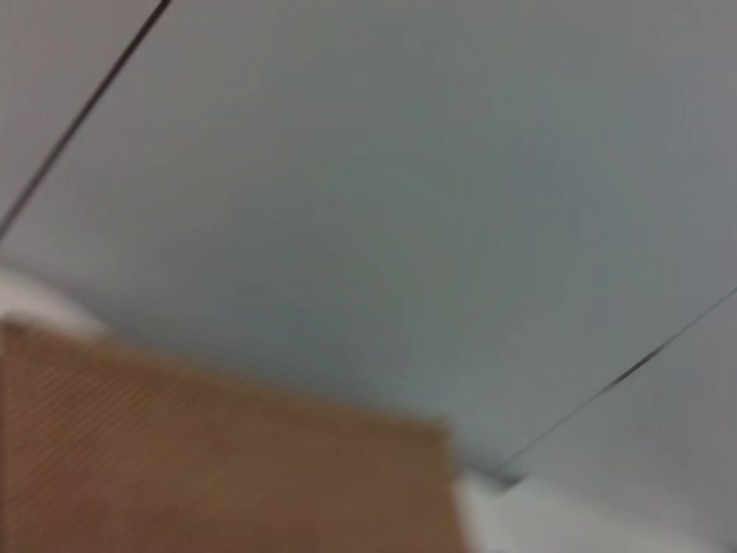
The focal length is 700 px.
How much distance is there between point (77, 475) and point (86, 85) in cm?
17.4

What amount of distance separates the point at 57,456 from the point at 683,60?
35.8 centimetres

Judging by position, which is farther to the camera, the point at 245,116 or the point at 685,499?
the point at 685,499

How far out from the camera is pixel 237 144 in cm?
35.8

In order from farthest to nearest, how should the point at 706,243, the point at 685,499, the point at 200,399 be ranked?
the point at 685,499, the point at 706,243, the point at 200,399

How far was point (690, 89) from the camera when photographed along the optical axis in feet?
1.277

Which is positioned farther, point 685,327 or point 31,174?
point 685,327

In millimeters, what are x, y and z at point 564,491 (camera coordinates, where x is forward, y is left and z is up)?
(651, -188, -195)

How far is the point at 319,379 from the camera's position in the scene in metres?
0.488

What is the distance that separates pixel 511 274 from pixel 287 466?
0.643 ft

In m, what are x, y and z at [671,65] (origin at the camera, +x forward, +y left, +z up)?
(0.377, -0.165, 0.114)

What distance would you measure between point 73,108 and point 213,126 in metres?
0.064

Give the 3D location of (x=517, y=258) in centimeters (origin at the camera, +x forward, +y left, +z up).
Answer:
(44.8, -10.0, 1.3)

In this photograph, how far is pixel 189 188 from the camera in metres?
0.370

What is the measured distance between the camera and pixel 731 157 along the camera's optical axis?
42.7 centimetres

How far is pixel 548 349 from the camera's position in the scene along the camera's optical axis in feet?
1.684

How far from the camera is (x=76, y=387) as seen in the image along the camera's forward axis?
0.299 m

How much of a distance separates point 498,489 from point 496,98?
0.359m

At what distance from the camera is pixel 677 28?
0.364 meters

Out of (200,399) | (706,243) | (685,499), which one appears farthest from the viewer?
(685,499)

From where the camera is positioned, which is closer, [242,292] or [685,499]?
[242,292]

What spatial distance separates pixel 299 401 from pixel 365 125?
0.502 ft

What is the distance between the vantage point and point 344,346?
1.547 ft
